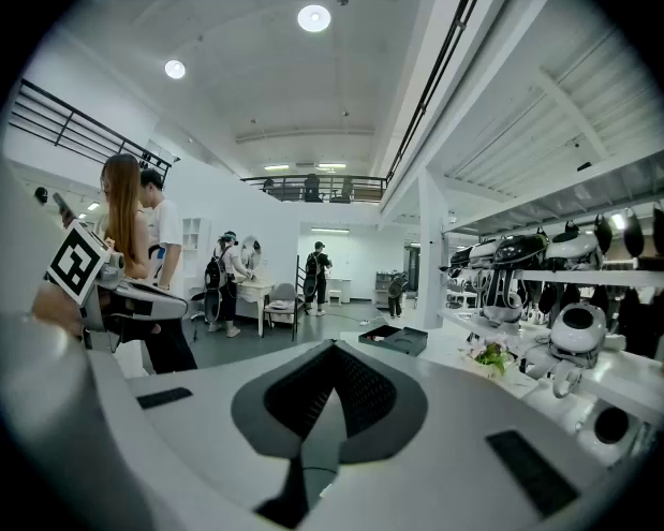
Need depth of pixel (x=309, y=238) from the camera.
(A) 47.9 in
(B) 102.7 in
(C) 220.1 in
C
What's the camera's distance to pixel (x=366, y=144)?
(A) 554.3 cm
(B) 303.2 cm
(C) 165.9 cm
A
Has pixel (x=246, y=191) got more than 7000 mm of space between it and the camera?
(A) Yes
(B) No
B
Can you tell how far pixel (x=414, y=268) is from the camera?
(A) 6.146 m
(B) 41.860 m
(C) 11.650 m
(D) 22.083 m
A
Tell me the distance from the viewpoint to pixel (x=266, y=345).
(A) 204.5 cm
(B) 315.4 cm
A
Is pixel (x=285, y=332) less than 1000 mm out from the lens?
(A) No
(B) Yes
A
